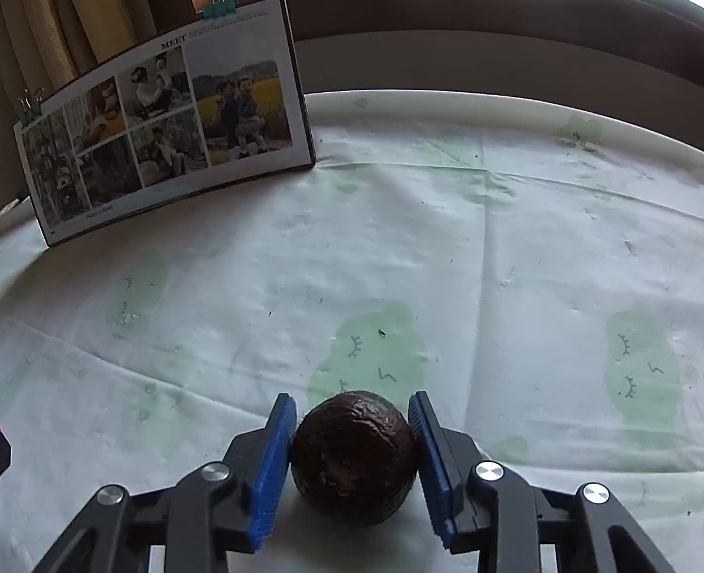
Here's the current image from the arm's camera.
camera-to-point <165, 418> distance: 13.8 centimetres.
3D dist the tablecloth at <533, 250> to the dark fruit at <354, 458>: 14.3 centimetres.
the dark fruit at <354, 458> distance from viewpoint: 9.3 centimetres.
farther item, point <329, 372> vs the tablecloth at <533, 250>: The tablecloth at <533, 250>.
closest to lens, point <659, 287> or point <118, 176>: Point <659, 287>.
